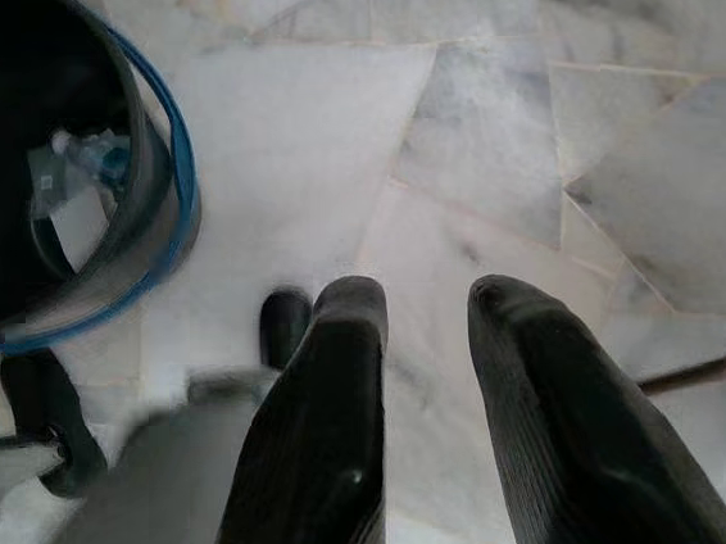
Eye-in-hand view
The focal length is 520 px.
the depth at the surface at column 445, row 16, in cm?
66.6 cm
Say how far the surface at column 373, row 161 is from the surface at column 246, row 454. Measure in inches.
24.4 in
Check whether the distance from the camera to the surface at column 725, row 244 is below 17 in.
no
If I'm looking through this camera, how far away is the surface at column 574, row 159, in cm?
67.0 cm
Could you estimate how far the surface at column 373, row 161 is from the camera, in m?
0.660 m
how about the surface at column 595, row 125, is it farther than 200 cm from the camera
no
